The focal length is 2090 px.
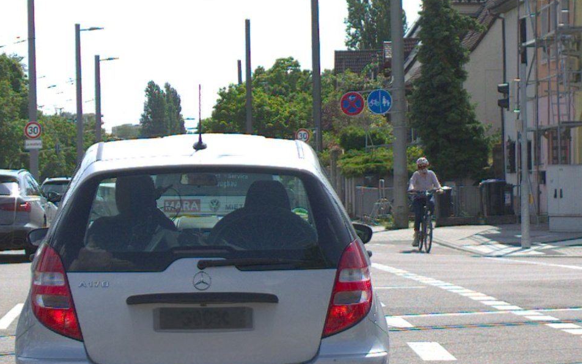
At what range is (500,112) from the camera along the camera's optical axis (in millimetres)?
73841

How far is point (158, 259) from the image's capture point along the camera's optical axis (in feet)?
29.9

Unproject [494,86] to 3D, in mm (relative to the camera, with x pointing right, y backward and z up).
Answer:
(7133, -73828, 3328)

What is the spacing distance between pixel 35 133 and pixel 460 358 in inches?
2266

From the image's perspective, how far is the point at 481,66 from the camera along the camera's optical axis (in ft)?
243

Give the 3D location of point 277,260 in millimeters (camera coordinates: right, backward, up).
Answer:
(-61, -9064, -339)

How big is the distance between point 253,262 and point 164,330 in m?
0.75

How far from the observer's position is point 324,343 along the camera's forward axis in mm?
9073

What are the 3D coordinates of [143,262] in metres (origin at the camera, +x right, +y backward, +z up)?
(-0.73, -10.41, -0.40)

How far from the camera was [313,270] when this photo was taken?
9127mm

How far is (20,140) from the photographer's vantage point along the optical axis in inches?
2841

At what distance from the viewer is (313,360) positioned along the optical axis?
359 inches

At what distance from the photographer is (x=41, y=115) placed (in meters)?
72.0

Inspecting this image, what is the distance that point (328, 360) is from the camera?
912cm
